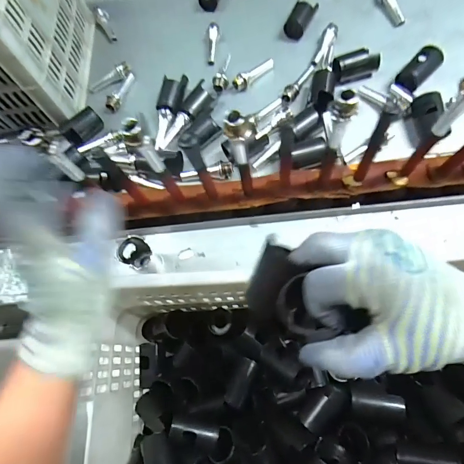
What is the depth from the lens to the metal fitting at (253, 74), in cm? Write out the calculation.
Edges: (233, 88), (272, 58)
Physical span parallel to the image plane: about 8.5 cm
Span in pixels = sqrt((272 - 233)^2 + (88 - 58)^2) = 49 px
Focal length: about 330 px
Distance = focal length * physical span / span in pixels = 330 * 8.5 / 49 = 57.2 cm
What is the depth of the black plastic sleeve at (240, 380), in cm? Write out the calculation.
Edges: (249, 358), (231, 407)
Physical span parallel to the image plane: about 7.7 cm
Span in pixels = sqrt((249 - 231)^2 + (407 - 358)^2) = 52 px
Distance = focal length * physical span / span in pixels = 330 * 7.7 / 52 = 48.9 cm
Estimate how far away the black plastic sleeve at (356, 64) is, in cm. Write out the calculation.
Edges: (332, 71), (381, 57)
Physical span parallel to the image plane: about 8.2 cm
Span in pixels = sqrt((381 - 332)^2 + (71 - 57)^2) = 51 px
Distance = focal length * physical span / span in pixels = 330 * 8.2 / 51 = 53.1 cm
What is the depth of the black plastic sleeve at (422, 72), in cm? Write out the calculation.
Edges: (439, 48), (400, 86)
Physical span parallel to the image plane: about 8.6 cm
Span in pixels = sqrt((439 - 400)^2 + (86 - 48)^2) = 54 px
Distance = focal length * physical span / span in pixels = 330 * 8.6 / 54 = 52.6 cm
